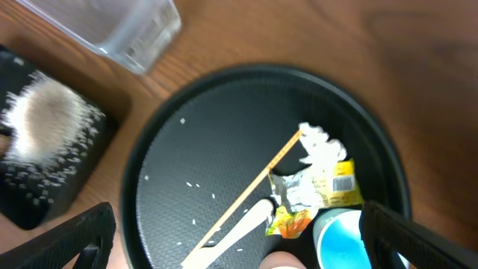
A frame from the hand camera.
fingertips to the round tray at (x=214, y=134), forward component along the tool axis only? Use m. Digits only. 0.235
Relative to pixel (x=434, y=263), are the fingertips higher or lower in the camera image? higher
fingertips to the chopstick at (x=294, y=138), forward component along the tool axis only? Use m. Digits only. 0.220
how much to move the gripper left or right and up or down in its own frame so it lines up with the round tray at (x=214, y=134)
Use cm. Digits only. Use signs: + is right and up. -3.2, -7.1
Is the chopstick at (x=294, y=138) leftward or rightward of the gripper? right
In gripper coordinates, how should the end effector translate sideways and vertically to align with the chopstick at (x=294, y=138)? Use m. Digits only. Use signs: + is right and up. 0.076, -0.070
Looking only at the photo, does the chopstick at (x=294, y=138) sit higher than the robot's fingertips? yes
